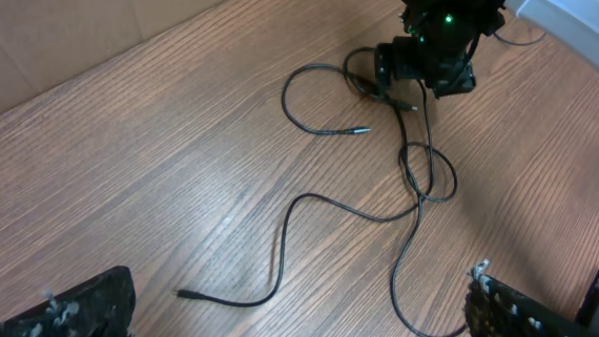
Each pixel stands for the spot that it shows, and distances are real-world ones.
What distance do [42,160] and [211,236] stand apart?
0.22 metres

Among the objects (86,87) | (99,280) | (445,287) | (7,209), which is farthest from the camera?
(445,287)

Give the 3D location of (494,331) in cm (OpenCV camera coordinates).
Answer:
(4.8, 4.0, 8.2)

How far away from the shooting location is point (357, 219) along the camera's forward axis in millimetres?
485

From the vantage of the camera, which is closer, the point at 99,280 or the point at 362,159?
the point at 99,280

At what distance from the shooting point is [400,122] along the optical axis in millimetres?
556

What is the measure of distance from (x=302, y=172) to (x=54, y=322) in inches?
16.66

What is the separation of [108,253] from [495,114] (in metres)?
0.65

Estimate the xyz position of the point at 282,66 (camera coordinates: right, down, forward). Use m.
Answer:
(-0.027, -0.159, 0.533)

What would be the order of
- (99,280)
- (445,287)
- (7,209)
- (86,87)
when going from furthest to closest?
(445,287) > (86,87) > (7,209) > (99,280)

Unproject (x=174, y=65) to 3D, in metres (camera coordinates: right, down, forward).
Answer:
(-0.177, -0.147, 0.488)

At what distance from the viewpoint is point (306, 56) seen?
55.1 cm

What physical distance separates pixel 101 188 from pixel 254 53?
0.29 m

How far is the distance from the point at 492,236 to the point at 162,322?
0.49 m

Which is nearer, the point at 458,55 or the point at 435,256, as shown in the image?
the point at 458,55

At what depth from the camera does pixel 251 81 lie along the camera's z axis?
511 millimetres

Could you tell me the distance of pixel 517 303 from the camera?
74 millimetres

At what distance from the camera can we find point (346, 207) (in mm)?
485

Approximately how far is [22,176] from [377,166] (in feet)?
1.50

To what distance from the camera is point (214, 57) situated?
508mm

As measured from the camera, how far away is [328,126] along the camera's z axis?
1.707 ft

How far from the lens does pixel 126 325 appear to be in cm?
9.5

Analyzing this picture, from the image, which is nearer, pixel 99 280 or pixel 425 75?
pixel 99 280
